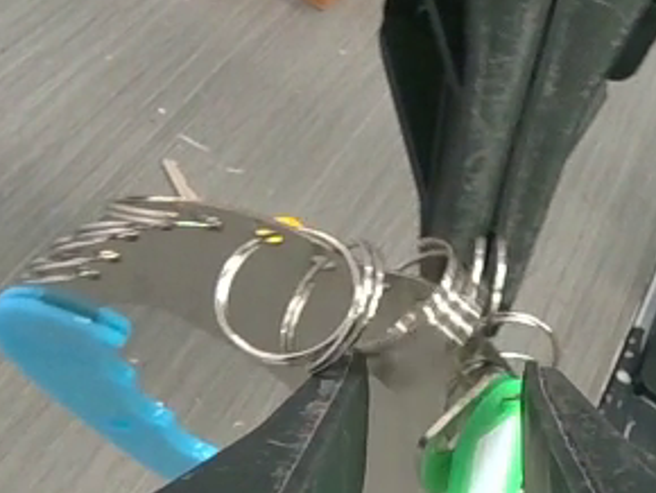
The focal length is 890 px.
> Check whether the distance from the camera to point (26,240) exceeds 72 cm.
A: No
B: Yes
A: No
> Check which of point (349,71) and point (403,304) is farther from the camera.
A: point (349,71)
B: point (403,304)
A: point (349,71)
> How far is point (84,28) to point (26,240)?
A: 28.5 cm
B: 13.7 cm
B: 13.7 cm
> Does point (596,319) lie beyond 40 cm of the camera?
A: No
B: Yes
B: Yes
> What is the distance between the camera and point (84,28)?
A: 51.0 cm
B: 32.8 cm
A: 51.0 cm
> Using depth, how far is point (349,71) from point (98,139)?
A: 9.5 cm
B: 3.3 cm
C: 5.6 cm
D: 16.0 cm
D: 16.0 cm
